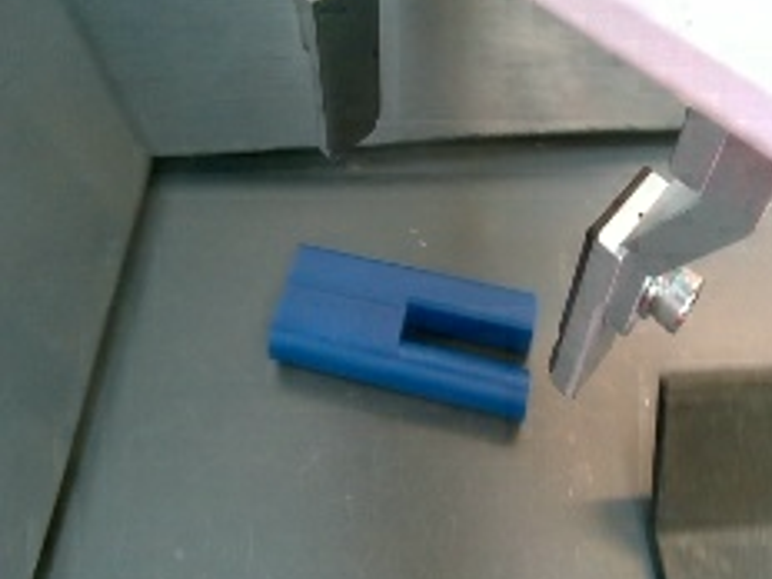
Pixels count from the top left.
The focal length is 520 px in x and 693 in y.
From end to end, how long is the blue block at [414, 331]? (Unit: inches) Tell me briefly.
Estimated 3.8 inches.

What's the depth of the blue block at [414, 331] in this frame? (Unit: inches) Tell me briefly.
Depth: 8.4 inches.

